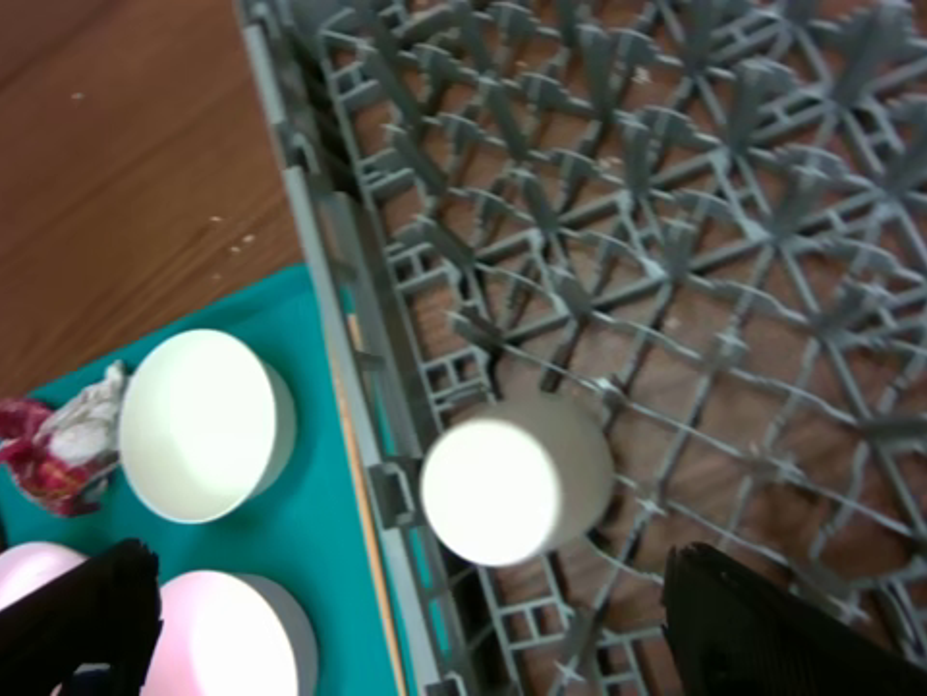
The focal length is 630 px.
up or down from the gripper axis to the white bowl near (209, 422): down
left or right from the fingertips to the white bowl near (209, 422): left
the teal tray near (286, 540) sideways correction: left by 0.08 meters
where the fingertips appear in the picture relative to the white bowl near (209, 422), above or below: below
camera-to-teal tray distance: 0.41 meters
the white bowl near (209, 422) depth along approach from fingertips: 0.30 meters
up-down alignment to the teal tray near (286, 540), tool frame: down by 0.21 meters
